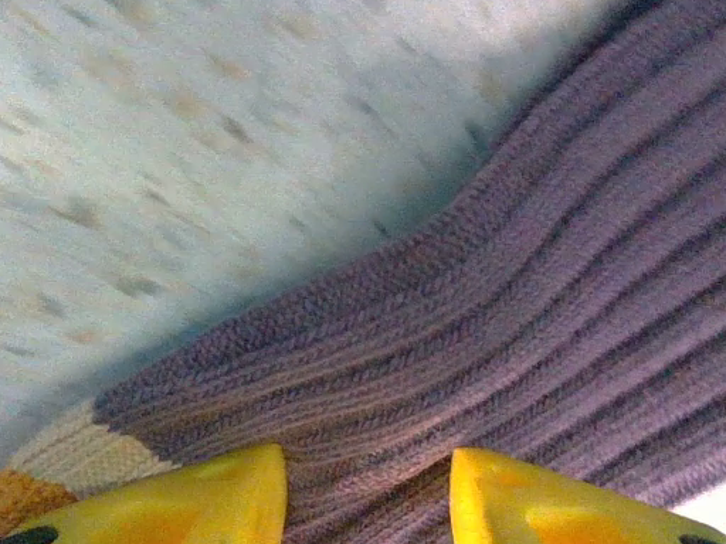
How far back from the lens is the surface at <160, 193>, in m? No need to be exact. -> About 0.07m
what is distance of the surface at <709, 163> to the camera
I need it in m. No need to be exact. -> About 0.10m
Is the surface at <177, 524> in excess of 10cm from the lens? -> No
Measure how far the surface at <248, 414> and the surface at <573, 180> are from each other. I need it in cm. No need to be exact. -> About 6cm
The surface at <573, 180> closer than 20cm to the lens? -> Yes
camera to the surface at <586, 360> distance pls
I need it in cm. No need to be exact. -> About 10cm
